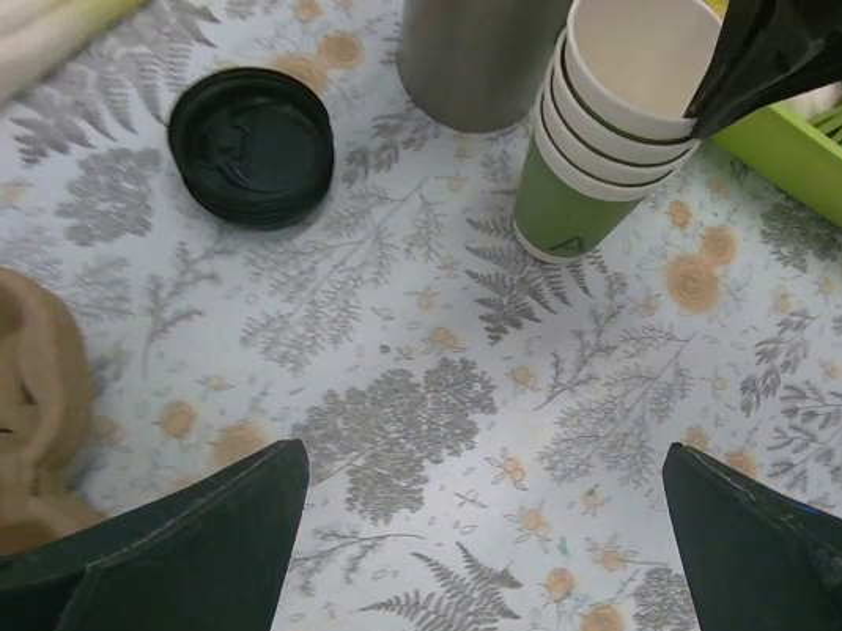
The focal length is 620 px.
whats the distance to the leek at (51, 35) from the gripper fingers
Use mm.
approximately 402 mm
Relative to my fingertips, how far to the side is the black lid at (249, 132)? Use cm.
left by 14.7 cm
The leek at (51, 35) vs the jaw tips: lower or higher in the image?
higher
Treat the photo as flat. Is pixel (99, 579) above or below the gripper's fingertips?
below
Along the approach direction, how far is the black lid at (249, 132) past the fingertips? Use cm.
approximately 27.1 cm
